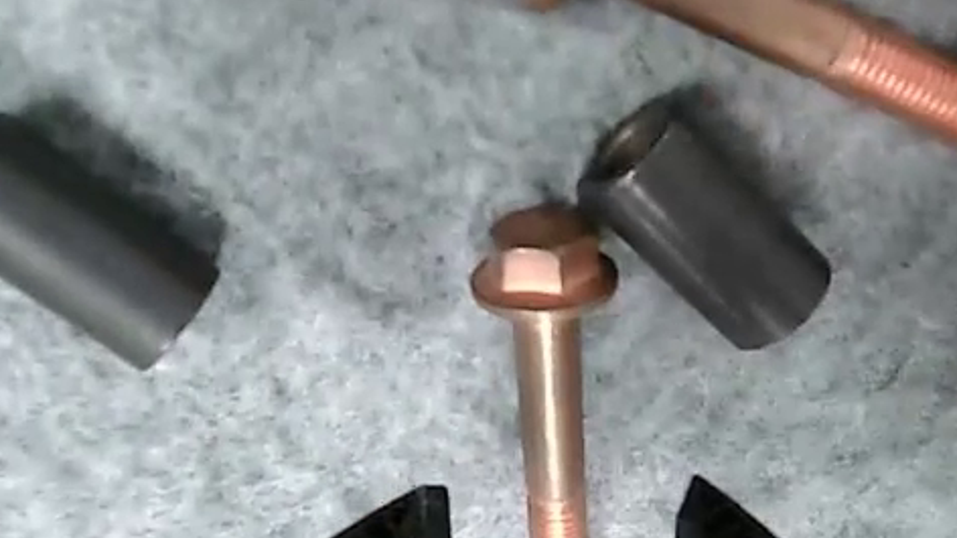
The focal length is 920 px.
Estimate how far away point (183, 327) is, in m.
0.12
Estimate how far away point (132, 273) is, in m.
0.12
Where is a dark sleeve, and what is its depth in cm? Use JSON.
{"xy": [706, 228], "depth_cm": 12.2}
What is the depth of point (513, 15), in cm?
11.8
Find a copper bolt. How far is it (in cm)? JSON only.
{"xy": [552, 423], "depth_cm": 13.5}
